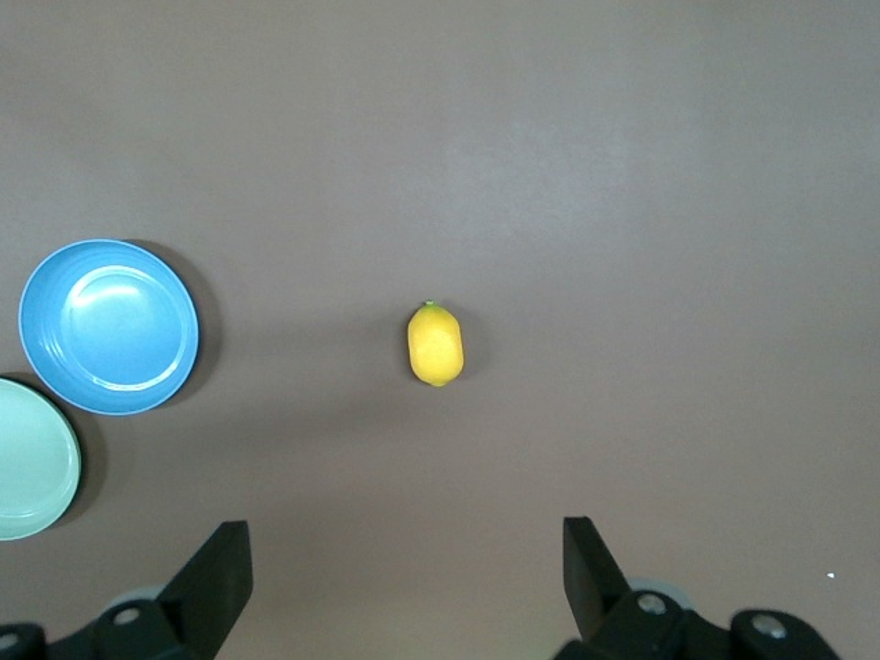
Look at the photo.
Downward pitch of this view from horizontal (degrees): 81 deg
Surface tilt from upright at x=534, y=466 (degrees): 90 deg
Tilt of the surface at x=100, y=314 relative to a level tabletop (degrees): 3 deg
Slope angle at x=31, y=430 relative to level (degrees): 2 deg
